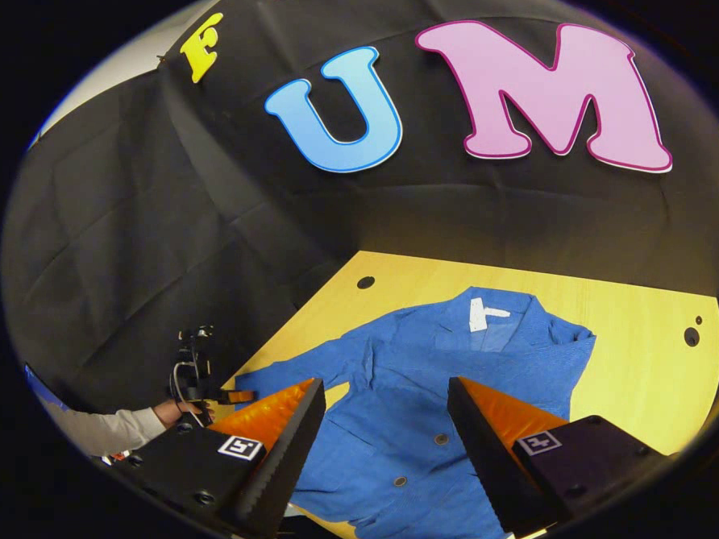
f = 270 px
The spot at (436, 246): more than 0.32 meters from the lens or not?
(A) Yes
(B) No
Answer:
(A) Yes
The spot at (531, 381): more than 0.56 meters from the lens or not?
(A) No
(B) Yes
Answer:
(A) No
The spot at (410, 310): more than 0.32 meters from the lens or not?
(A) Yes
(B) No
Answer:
(A) Yes
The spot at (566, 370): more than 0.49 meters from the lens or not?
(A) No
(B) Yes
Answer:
(A) No
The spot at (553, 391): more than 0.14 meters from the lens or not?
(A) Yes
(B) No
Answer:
(A) Yes
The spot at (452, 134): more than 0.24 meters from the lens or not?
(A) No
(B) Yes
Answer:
(B) Yes
